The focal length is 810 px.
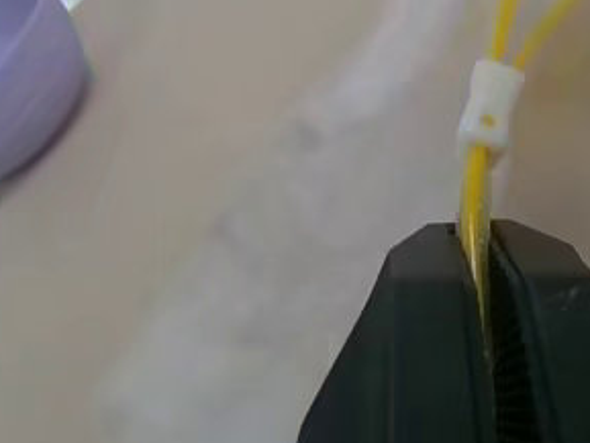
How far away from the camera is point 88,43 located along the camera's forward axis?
52.6 cm

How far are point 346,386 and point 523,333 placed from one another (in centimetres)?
1.6

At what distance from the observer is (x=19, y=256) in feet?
1.37

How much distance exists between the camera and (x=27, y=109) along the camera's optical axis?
433mm

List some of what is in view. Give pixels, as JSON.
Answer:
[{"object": "clear plastic bag", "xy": [335, 243]}]

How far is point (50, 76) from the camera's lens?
0.44 m

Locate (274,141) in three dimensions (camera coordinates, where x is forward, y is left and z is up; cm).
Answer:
(31.3, 0.7, 3.1)

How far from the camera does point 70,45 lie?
1.487 feet

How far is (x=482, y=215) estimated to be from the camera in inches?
3.72

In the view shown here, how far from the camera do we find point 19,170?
0.48 meters

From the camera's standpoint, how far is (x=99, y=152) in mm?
429

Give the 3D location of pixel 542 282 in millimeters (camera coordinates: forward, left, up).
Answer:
(74, -23, -6)
